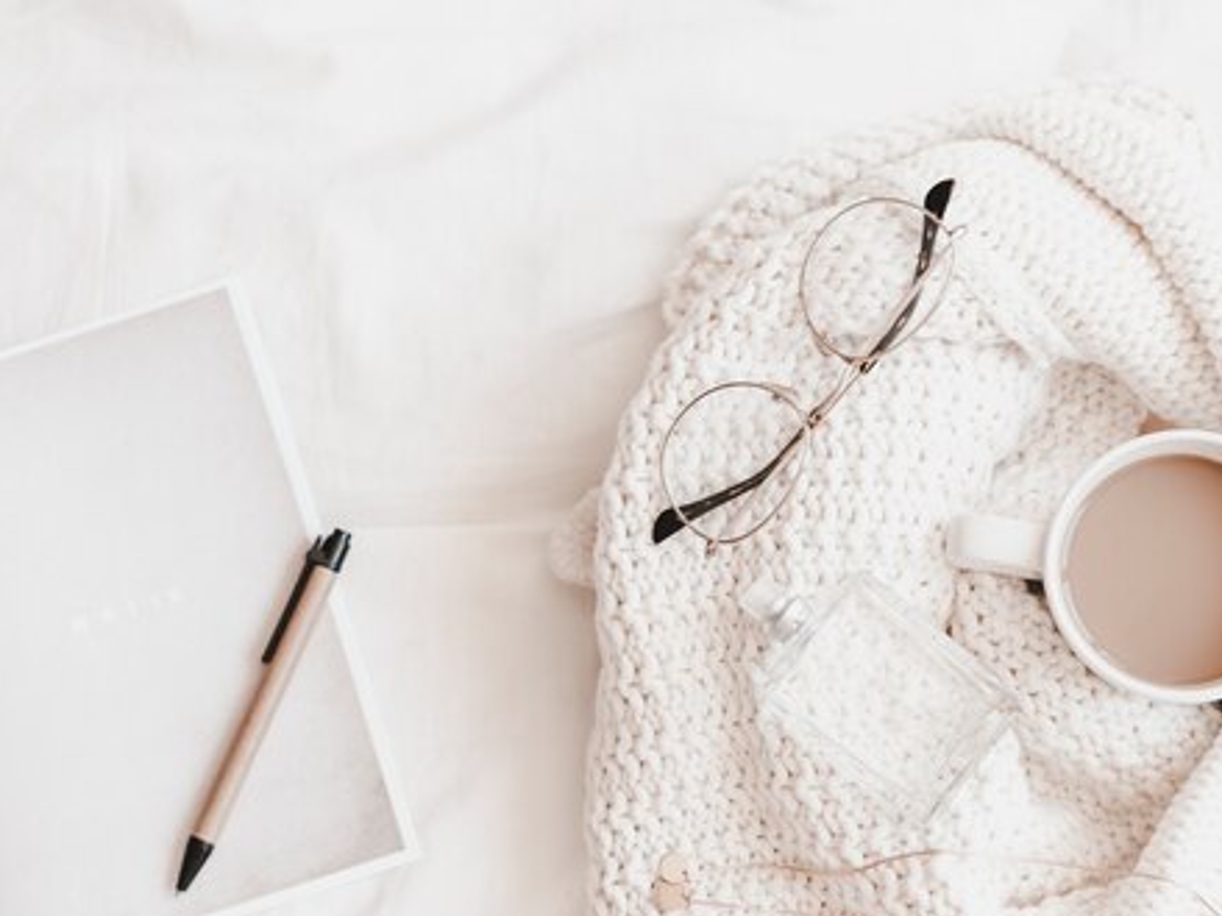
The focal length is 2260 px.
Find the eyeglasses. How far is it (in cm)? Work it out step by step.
Position in the image: (844, 324)
Endpoints: (661, 541), (950, 179)
Apparent size = √((950 - 661)² + (541 - 179)²) = 463 px
True size ≈ 15.3 cm
Depth = focal length · true size / apparent size = 2260 · 15.3 / 463 = 74.7 cm
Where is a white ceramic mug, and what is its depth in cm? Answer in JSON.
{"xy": [1059, 533], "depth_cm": 70.5}
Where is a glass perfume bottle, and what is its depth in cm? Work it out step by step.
Position in the image: (878, 689)
Endpoints: (741, 599), (981, 758)
Apparent size = √((981 - 741)² + (758 - 599)²) = 288 px
True size ≈ 9.3 cm
Depth = focal length · true size / apparent size = 2260 · 9.3 / 288 = 73.0 cm
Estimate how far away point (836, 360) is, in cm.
74.6
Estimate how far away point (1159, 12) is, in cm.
81.5
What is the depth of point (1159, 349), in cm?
73.4
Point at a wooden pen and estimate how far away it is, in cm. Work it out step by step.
Position in the image: (265, 694)
Endpoints: (179, 892), (338, 530)
Apparent size = √((338 - 179)² + (892 - 530)²) = 395 px
True size ≈ 13.8 cm
Depth = focal length · true size / apparent size = 2260 · 13.8 / 395 = 79.0 cm
